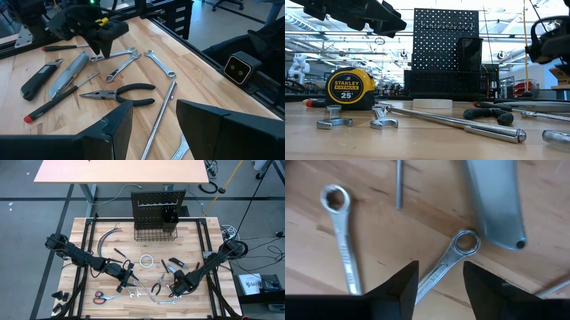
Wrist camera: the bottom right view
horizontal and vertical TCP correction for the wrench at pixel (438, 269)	0.1 inches to the left / 0.3 inches down.
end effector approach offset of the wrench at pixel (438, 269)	0.3 inches.
